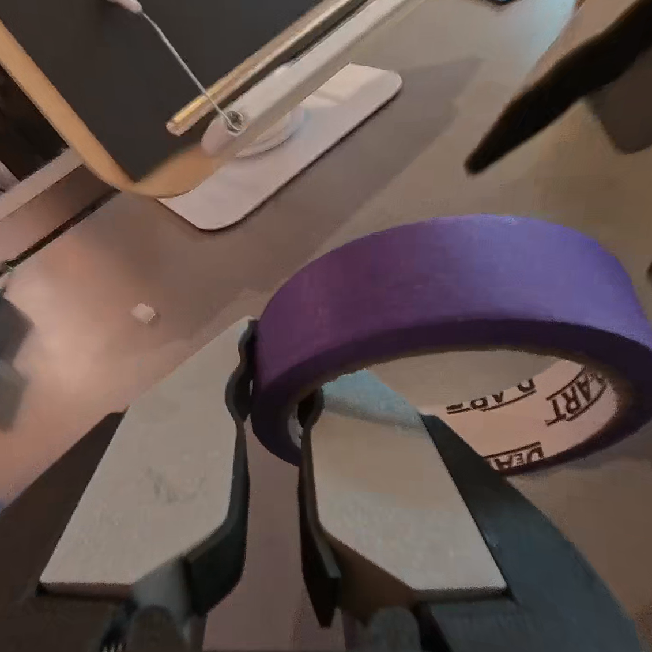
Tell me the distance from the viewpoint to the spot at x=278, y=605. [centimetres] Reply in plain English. It's roughly 18.9 cm from the lens.
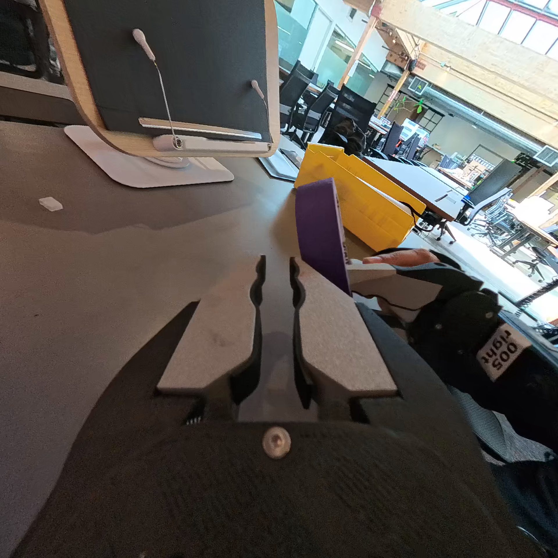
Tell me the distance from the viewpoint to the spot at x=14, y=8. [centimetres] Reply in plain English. It's roughly 101.7 cm from the lens.
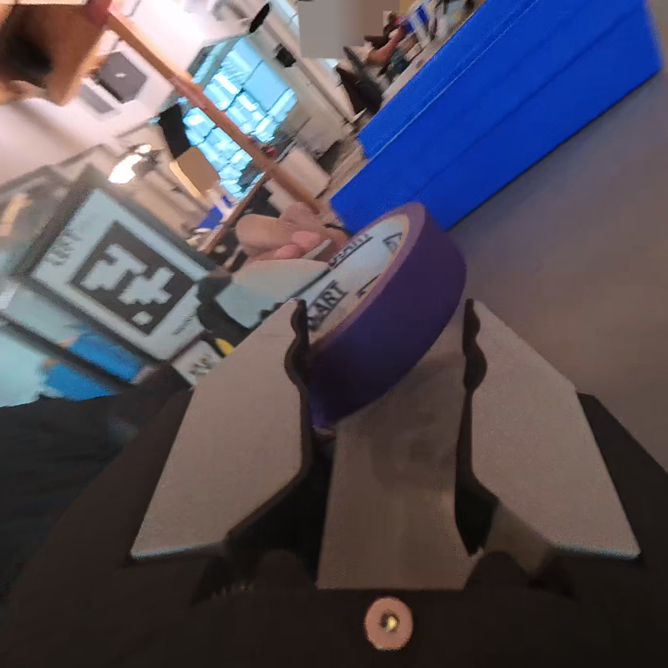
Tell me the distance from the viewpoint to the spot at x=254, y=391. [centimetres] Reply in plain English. It's roughly 9.4 cm from the lens.
